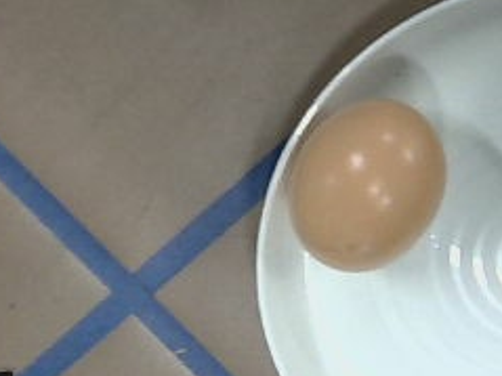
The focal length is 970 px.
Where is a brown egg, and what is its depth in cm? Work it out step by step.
Position in the image: (368, 171)
Edge pixels: (292, 222), (440, 147)
Size in the image = √((440 − 292)² + (222 − 147)²) = 166 px
Actual size ≈ 4.7 cm
Distance = focal length × actual size ÷ size in the image = 970 × 4.7 ÷ 166 = 27.5 cm
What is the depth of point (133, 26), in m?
0.300
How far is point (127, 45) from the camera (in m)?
0.302
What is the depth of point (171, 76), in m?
0.303
